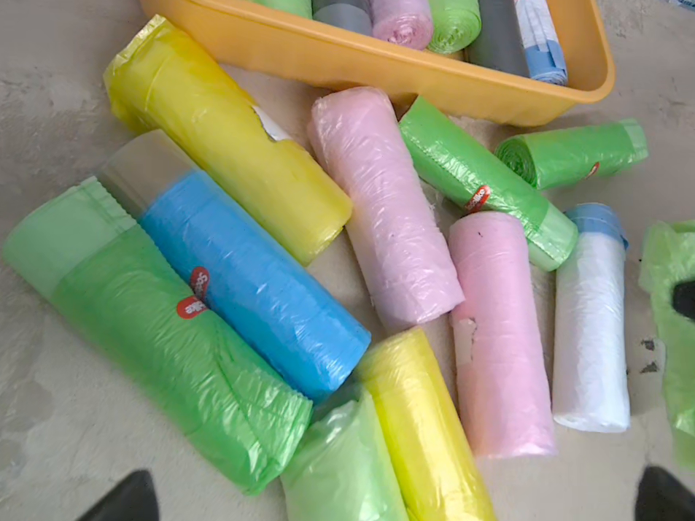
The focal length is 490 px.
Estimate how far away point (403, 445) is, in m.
0.24
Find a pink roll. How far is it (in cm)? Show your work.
Location: (503, 385)
Endpoints: (454, 340), (538, 330)
Size in the image = √((538 - 454)² + (340 - 330)²) = 85 px
Physical size ≈ 4.8 cm
Distance = focal length · physical size / size in the image = 490 · 4.8 / 85 = 27.7 cm
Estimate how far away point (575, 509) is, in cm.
30.5
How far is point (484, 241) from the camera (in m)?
0.30
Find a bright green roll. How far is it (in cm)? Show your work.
Location: (454, 163)
Endpoints: (400, 120), (569, 254)
Size in the image = √((569 - 400)² + (254 - 120)²) = 216 px
Physical size ≈ 14.3 cm
Distance = focal length · physical size / size in the image = 490 · 14.3 / 216 = 32.4 cm
